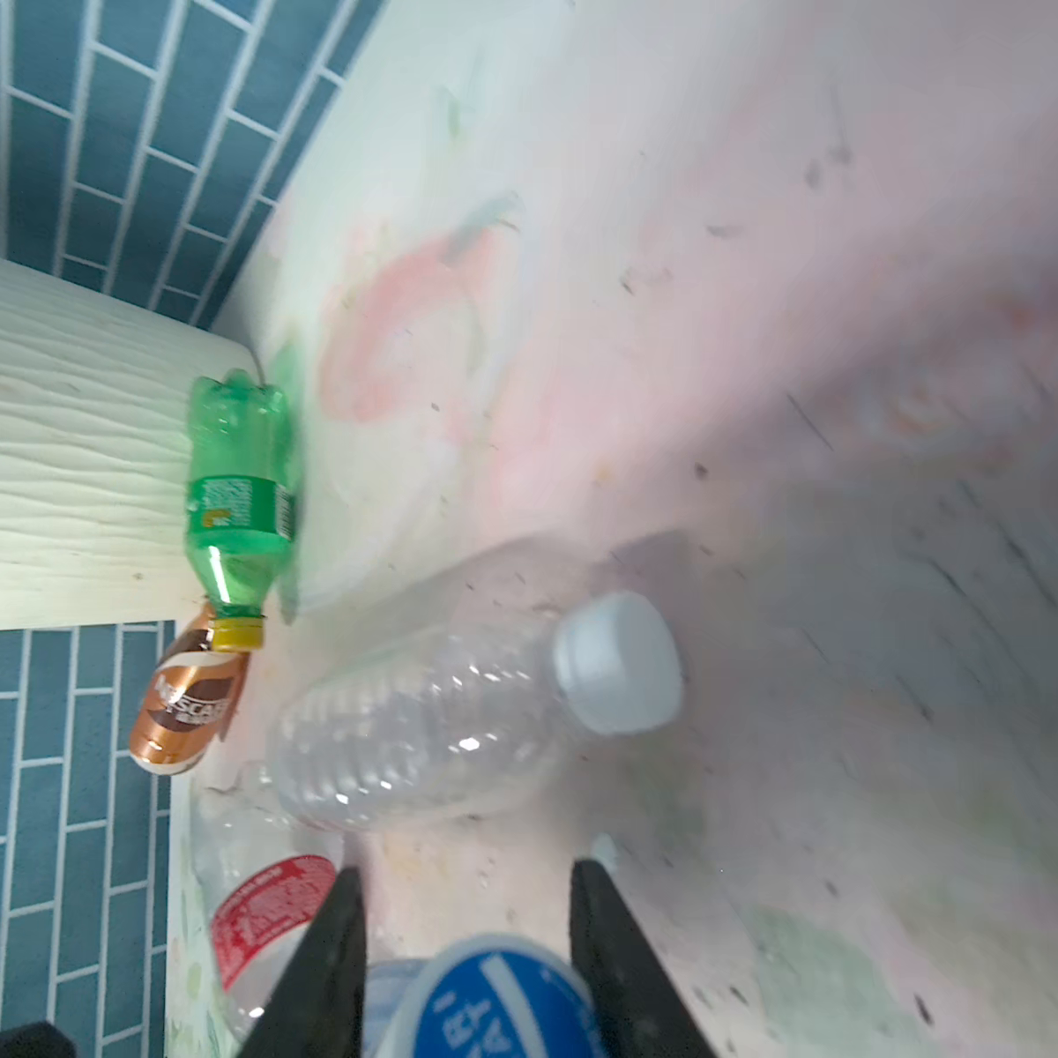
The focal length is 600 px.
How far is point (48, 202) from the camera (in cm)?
48.4
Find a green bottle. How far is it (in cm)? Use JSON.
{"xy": [239, 501], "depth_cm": 35.0}
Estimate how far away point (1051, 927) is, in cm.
10.1
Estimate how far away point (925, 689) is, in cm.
11.7
